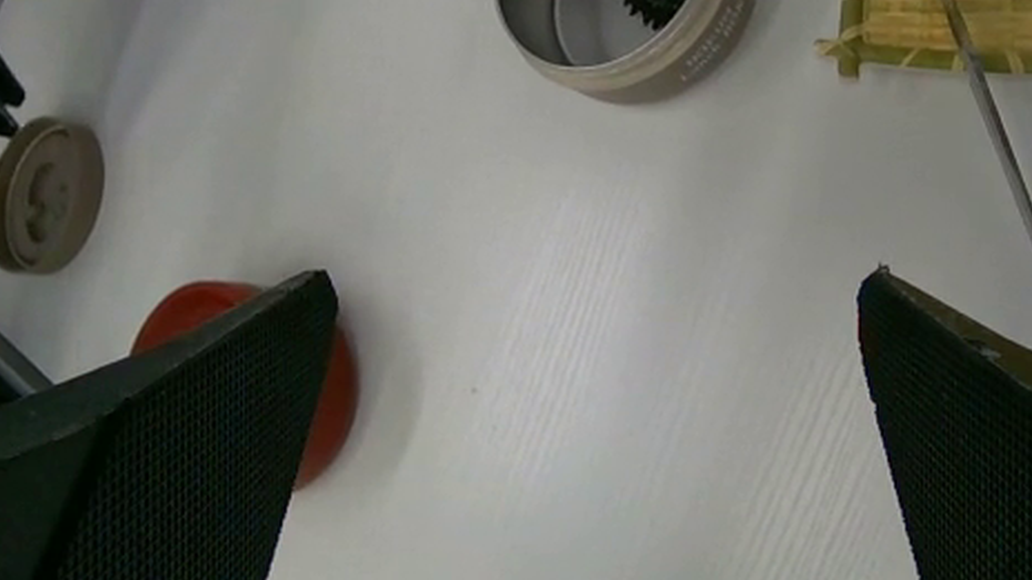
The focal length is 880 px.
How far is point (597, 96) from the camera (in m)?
0.404
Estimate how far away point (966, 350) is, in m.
0.106
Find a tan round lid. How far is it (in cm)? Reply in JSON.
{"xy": [45, 190], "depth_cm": 64.3}
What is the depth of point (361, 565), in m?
0.445
